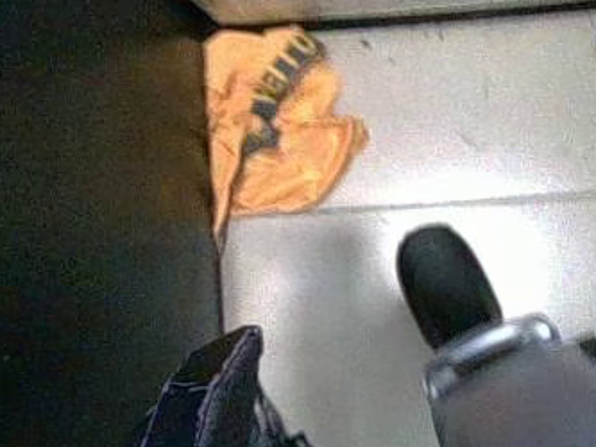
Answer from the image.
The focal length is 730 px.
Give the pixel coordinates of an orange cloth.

(276, 142)

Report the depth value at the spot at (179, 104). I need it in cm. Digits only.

55.1

